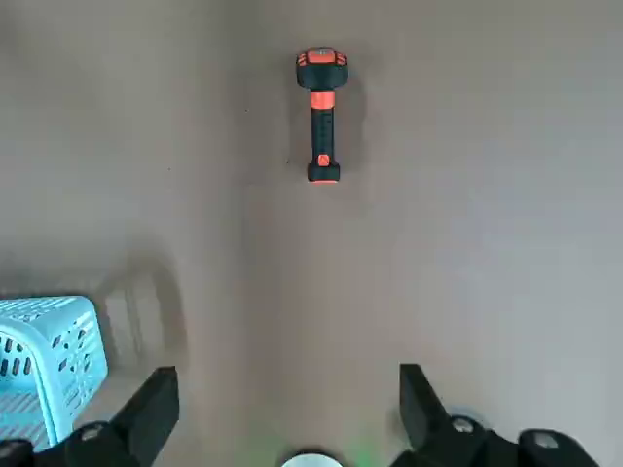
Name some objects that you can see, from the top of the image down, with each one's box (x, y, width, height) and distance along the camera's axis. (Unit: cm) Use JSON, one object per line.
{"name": "black and red flashlight", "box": [296, 48, 52, 136], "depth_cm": 49.1}
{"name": "light blue plastic basket", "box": [0, 297, 107, 153], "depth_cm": 51.0}

